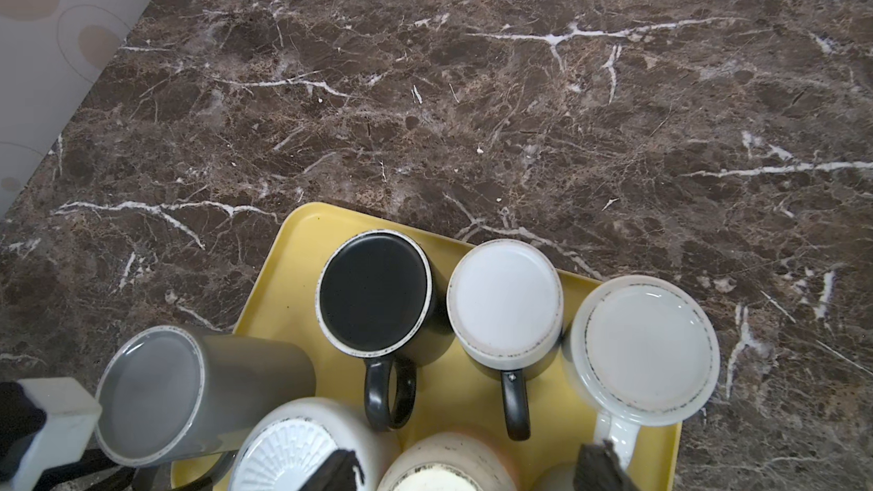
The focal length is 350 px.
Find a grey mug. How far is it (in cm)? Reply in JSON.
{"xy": [150, 395], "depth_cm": 21.2}
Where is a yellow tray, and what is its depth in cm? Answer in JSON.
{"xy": [455, 390], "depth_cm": 29.1}
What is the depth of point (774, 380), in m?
0.260
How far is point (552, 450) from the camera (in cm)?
26.8
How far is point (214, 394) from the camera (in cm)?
20.9
